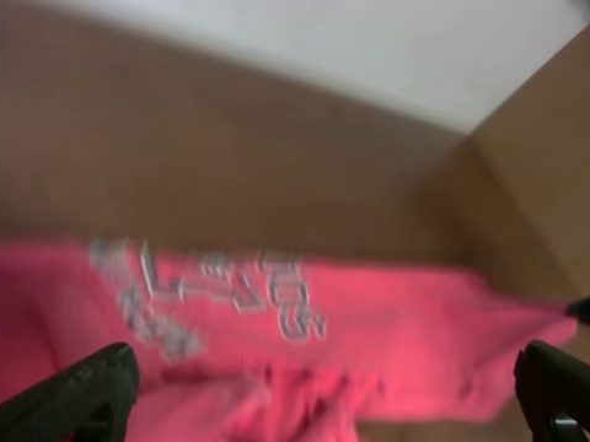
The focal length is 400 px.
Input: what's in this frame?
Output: A blurry close view of a crumpled pinkish-red piece of fabric with grey lettering, probably a shirt, lying against brown surfaces.
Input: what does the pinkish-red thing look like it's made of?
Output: Soft fabric
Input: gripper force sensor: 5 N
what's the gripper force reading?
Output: The gripper force sensor reads 5 N.
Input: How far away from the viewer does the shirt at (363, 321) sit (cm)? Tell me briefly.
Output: Estimated at 40.8 cm.
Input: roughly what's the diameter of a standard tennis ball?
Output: About 6.7 cm
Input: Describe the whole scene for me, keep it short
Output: A rumpled pinkish-red cloth with grey lettering lies in front of plain brown surfaces that look like the sides of a box. Dark gripper tips show at the lower left and lower right, and there's a pale grey area along the top. The whole image is out of focus.
